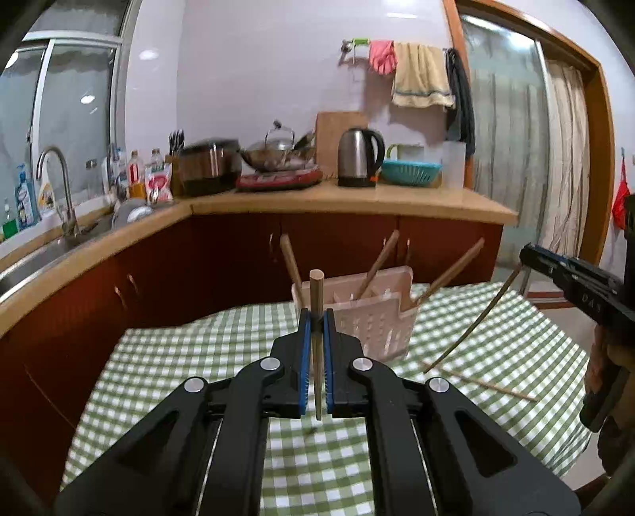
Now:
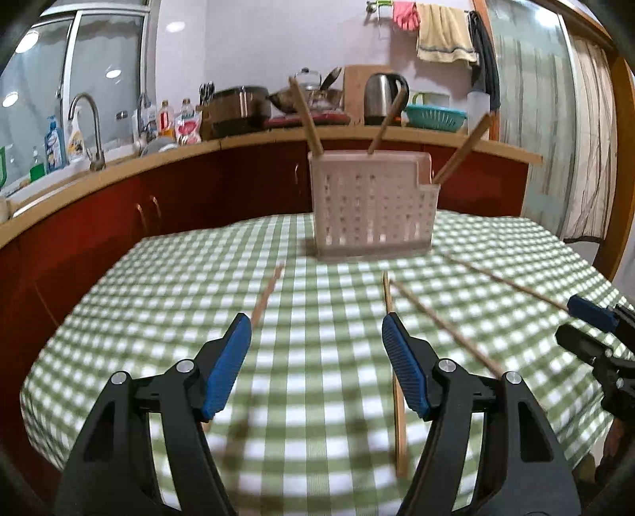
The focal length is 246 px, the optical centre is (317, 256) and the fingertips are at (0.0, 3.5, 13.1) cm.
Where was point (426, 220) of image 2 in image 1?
[404, 335]
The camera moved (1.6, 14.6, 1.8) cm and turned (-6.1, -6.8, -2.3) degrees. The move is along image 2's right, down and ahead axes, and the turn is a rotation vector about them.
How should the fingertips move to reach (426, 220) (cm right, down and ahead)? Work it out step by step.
Match in image 1: (404, 335)
Lens distortion: too large to triangulate
Depth ~ 32.9 cm
Right of the camera ~ 15.8 cm
Down from the camera ~ -5.3 cm
From the fingertips = (right, down, depth) - fingertips = (15.8, -5.3, 32.9) - (0.0, 3.5, 13.1) = (15.8, -8.8, 19.8) cm
Is that point where the fingertips would close? no
